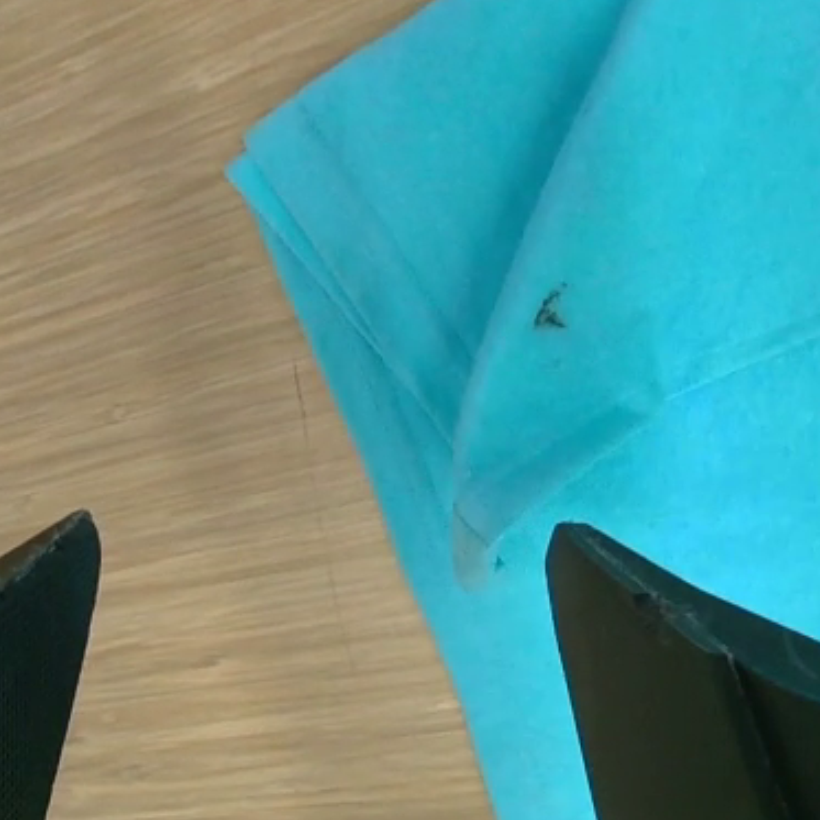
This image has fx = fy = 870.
> What lateral offset separates the cloth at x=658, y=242 from the gripper's fingertips?
My estimate is 8.2 cm right.
> How much farther forward along the gripper's axis is the cloth than the fingertips?
Roughly 9.4 cm.
